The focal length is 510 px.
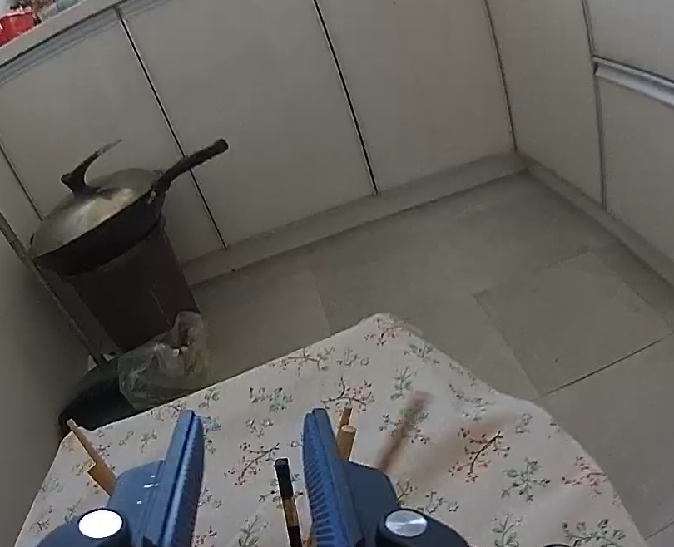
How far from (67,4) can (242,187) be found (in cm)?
87.5

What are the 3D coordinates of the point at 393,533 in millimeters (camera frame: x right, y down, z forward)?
(11, 44, 79)

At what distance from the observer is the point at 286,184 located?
1225 millimetres

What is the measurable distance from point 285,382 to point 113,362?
57.7cm

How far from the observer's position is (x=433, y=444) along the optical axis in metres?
0.437

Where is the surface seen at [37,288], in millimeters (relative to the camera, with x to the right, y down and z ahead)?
(-666, 26, 1008)

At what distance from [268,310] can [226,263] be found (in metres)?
0.215

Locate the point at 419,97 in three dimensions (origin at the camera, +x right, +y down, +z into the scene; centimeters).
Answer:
(20.8, -42.1, 117.8)

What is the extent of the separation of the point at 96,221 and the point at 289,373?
519 mm

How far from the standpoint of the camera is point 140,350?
2.750 feet

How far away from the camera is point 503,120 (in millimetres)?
1253

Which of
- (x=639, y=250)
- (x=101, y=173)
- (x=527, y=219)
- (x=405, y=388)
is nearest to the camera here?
(x=405, y=388)

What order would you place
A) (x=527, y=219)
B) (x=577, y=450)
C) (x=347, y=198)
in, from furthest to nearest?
(x=347, y=198) > (x=527, y=219) > (x=577, y=450)

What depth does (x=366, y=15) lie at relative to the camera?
105.2cm

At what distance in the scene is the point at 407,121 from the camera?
1205mm

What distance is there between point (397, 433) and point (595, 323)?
1.911ft

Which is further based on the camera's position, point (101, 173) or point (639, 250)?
point (101, 173)

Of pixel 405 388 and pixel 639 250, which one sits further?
pixel 639 250

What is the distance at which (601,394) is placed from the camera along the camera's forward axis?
73.3 cm

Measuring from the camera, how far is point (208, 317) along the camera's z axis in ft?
3.966

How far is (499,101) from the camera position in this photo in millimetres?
1222

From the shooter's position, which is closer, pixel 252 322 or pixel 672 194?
pixel 672 194

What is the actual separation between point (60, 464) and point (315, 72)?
3.079 feet
